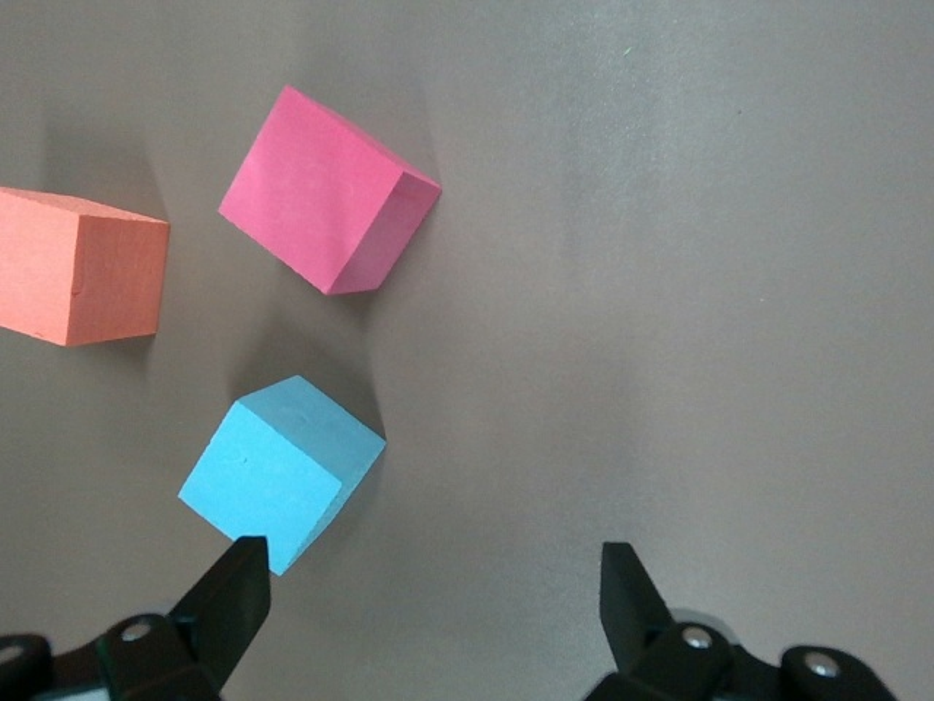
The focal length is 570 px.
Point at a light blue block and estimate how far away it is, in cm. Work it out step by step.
Pixel: (280, 470)
Endpoints: (226, 535), (330, 399)
Size in pixels = √((330 − 226)² + (535 − 399)²) = 171 px
Real size ≈ 8.0 cm
Distance = focal length × real size ÷ size in pixels = 570 × 8.0 ÷ 171 = 26.7 cm
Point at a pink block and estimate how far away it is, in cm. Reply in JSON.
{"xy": [329, 192], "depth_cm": 22.5}
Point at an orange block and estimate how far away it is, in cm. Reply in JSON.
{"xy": [80, 266], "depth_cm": 25.6}
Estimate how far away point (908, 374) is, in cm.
25.1
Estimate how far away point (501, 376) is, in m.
0.285
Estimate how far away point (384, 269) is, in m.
0.276
